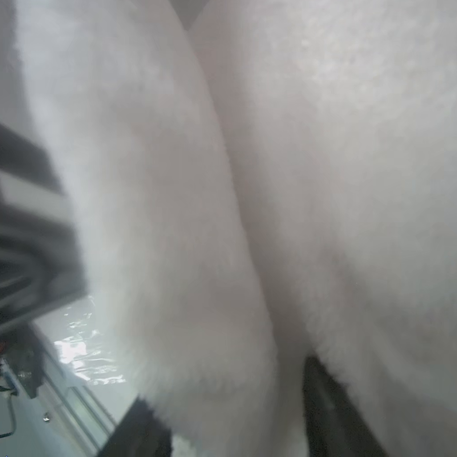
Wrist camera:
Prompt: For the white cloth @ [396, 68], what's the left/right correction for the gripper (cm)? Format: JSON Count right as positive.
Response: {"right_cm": 3.6}

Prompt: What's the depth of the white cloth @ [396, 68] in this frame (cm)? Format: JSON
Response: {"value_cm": 6.4}

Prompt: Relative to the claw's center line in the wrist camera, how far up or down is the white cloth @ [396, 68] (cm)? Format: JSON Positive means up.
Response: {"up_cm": 8.1}

